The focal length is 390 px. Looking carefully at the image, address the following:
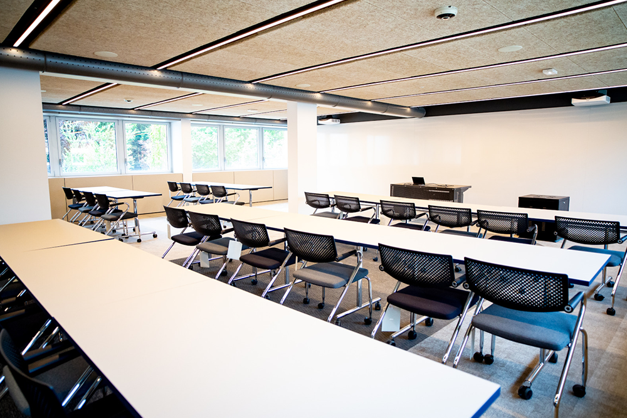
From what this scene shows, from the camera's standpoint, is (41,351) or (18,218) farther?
(18,218)

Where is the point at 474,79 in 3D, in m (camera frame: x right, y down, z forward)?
(2.50, -2.01, 5.97)

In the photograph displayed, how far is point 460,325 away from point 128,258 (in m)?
2.33

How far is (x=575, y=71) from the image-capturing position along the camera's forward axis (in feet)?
17.4

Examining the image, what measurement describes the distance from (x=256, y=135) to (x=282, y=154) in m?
1.32

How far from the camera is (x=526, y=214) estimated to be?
4211mm

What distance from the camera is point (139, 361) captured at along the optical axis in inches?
53.4

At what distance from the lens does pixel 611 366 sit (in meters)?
2.66

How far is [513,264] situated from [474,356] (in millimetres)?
754

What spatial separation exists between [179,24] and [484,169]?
8093 millimetres

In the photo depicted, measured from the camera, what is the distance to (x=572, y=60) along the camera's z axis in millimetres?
4668

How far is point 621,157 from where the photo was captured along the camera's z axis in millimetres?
7492

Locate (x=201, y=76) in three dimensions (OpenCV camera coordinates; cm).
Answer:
(-161, -189, 553)

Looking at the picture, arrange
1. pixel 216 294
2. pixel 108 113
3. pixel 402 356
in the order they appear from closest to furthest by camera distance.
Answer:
pixel 402 356
pixel 216 294
pixel 108 113

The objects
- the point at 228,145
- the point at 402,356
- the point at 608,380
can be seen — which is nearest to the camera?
the point at 402,356

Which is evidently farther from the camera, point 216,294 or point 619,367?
point 619,367

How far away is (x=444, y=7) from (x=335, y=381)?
113 inches

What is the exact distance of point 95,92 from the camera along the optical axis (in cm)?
685

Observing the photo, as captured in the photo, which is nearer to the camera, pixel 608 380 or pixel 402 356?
pixel 402 356

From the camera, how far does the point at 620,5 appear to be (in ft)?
9.71

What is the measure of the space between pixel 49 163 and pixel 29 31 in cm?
722

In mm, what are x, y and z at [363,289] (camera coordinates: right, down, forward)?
(562, 898, 4293)

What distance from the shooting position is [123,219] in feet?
21.5
